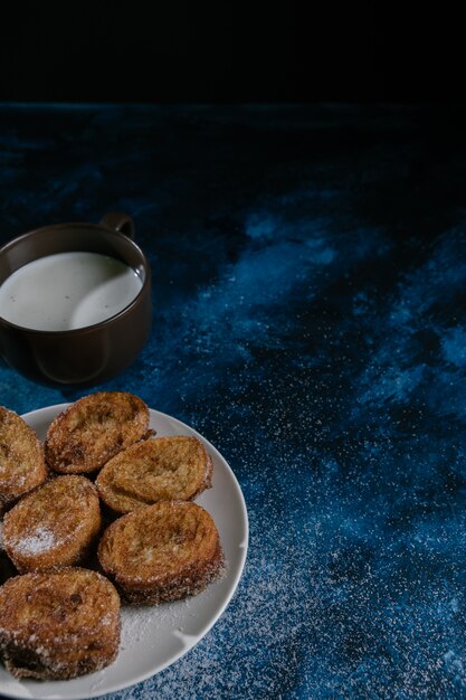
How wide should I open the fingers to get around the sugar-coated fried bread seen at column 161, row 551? 72 mm
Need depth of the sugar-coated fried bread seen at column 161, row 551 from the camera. 753 mm
